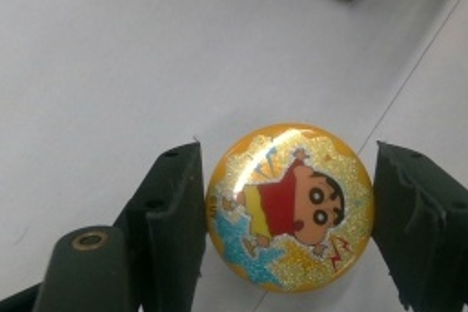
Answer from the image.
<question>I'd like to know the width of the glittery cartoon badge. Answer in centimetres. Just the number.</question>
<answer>4.0</answer>
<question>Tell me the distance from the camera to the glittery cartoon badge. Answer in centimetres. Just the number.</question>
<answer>9.2</answer>
